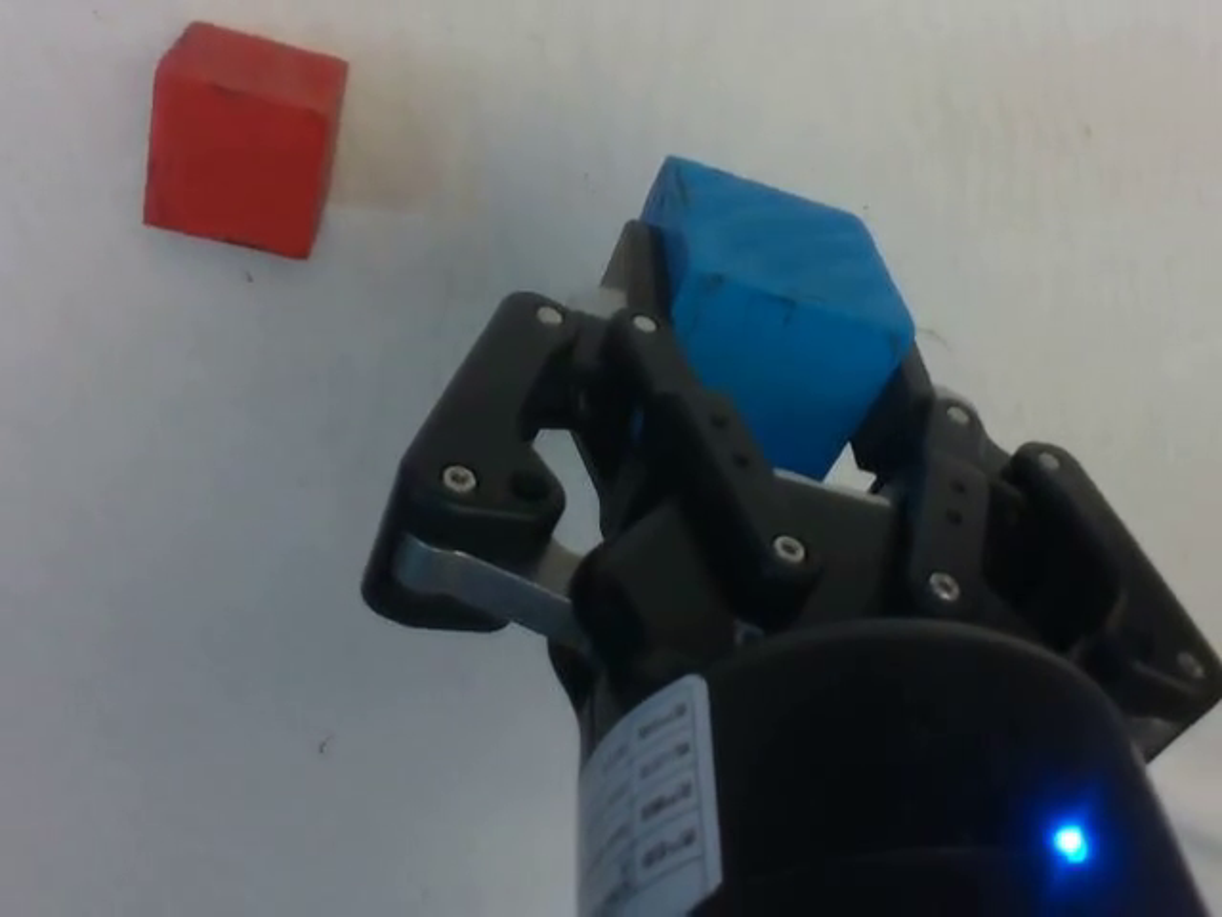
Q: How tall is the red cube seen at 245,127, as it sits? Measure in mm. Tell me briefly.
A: I'd say 51 mm.
